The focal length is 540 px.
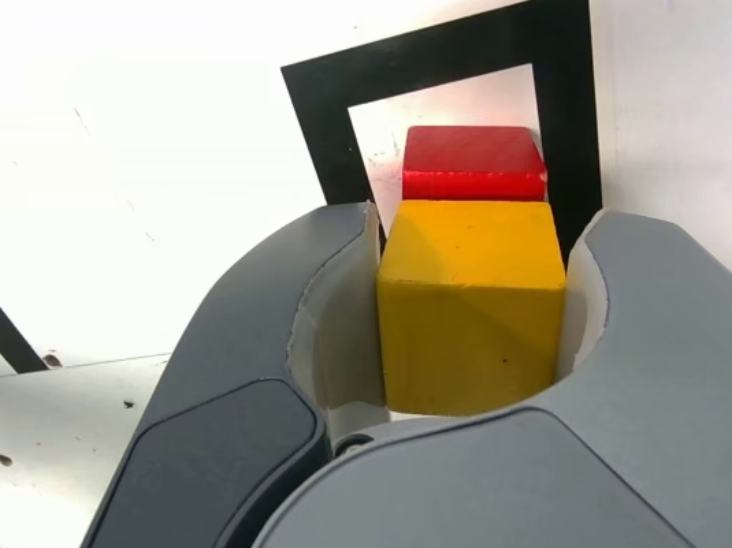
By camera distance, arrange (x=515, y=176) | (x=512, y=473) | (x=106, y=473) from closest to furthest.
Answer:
(x=512, y=473)
(x=515, y=176)
(x=106, y=473)

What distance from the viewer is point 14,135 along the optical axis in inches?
7.92

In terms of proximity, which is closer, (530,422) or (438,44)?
(530,422)

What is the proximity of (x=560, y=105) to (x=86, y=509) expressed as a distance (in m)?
0.36

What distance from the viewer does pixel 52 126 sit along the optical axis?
0.20 meters

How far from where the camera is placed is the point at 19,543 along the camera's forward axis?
14.95 inches

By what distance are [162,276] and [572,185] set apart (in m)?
0.17

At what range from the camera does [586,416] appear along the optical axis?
62mm

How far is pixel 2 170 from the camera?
210mm

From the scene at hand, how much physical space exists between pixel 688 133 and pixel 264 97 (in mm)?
142

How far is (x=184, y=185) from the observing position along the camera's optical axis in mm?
204

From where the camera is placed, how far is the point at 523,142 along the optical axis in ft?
0.53

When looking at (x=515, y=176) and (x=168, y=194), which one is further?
(x=168, y=194)

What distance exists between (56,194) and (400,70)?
0.15 metres

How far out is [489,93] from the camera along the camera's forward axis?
17.2 cm

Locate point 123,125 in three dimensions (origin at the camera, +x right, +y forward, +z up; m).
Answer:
(-0.088, 0.194, 0.054)

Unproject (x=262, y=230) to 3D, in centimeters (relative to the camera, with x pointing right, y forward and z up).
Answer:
(-4.1, 21.1, 1.7)

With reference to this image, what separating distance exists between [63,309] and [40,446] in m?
0.11

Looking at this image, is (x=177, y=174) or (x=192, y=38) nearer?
(x=192, y=38)

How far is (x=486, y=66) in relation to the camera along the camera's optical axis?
167 mm

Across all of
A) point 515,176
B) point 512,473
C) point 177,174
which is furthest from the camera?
point 177,174

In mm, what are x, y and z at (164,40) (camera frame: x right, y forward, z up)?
(-67, 175, 78)
